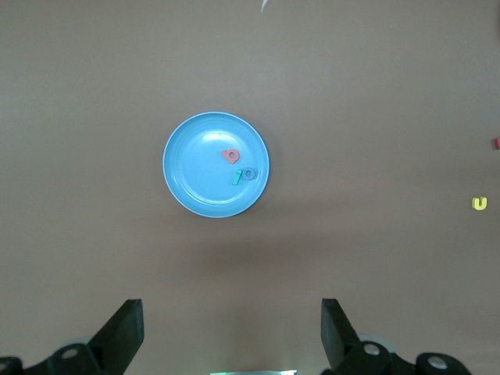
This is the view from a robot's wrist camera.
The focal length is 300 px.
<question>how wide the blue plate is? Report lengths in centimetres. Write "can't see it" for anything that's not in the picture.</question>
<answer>about 19.7 cm</answer>
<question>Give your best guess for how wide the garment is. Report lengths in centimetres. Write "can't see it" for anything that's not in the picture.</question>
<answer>can't see it</answer>
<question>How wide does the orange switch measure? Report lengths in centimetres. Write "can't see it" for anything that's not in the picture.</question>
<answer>can't see it</answer>
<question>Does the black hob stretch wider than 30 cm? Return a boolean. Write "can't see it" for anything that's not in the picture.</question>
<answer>can't see it</answer>
